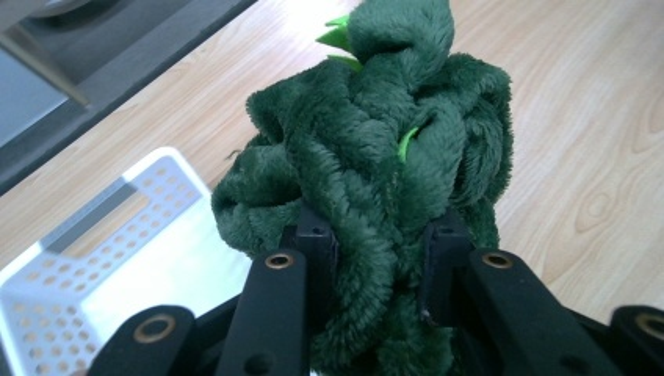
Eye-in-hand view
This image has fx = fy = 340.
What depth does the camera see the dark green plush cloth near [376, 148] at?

2.9 inches

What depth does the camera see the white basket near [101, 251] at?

11.7 inches

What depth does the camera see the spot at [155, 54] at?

50.9 inches

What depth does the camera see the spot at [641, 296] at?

10.1 inches

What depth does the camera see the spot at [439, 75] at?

3.4 inches

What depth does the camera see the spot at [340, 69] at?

3.4 inches

